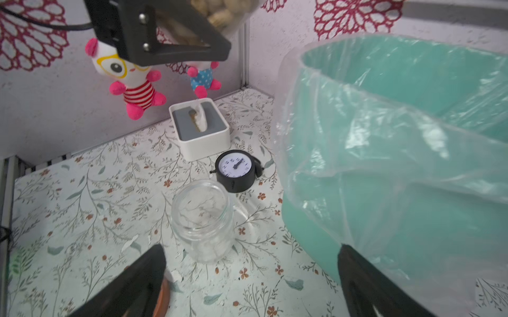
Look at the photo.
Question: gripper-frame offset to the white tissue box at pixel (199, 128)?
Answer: left: 13.7 centimetres, then down: 5.6 centimetres, then forward: 36.5 centimetres

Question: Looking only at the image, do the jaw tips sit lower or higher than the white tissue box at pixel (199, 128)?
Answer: lower

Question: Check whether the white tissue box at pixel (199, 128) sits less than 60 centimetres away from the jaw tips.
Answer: yes

